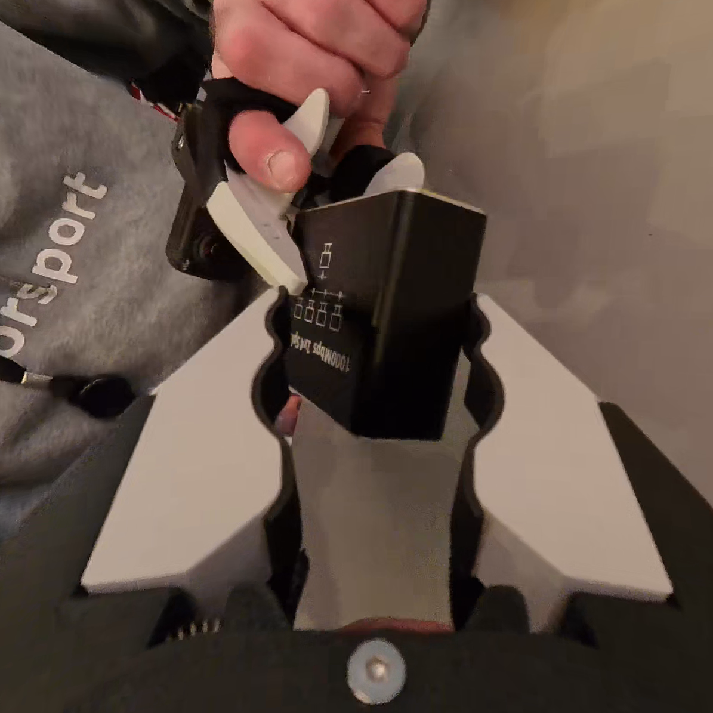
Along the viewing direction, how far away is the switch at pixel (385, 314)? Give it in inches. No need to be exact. ~5in
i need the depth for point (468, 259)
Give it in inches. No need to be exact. ~5in
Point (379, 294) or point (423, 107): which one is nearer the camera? Point (379, 294)
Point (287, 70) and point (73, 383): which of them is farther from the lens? Point (73, 383)
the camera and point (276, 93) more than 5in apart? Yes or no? Yes
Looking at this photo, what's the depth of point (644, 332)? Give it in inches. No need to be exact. ~7in
